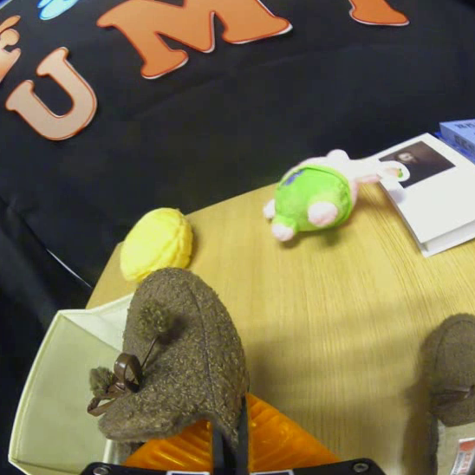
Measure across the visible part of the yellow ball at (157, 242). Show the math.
Real size ~ 15.3 cm
Edges: (118, 255), (193, 232)
Size in the image = sqrt((193 - 118)**2 + (255 - 232)**2) = 78 px
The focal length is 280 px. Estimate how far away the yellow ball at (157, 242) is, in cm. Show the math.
Depth = focal length * real size / size in the image = 280 * 15.3 / 78 = 54.9 cm
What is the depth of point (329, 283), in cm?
37.1
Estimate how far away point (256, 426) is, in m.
0.103
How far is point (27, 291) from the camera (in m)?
0.802
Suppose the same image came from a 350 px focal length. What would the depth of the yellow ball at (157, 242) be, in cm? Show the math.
Depth = focal length * real size / size in the image = 350 * 15.3 / 78 = 68.7 cm
